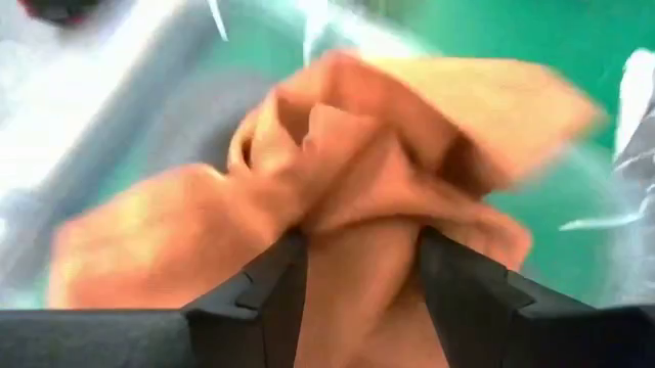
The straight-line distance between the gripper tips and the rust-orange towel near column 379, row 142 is 1.4 inches.
